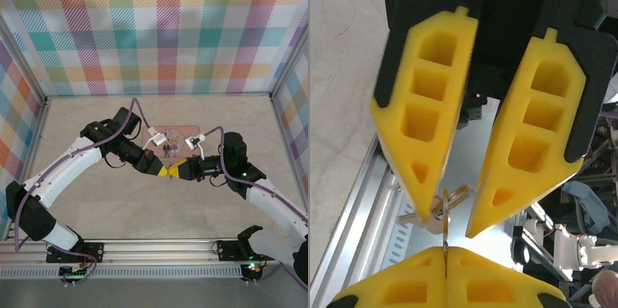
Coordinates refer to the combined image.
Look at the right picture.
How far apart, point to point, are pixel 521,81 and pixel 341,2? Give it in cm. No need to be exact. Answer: Best guess: 42 cm.
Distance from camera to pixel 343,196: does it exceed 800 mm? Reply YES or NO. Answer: NO
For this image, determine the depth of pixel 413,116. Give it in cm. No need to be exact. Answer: That's 9 cm.
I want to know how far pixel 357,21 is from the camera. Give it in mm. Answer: 428 mm, roughly.
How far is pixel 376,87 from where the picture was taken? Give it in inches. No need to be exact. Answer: It's roughly 3 in from the lens.
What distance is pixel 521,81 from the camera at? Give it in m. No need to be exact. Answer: It's roughly 0.09 m from the lens.
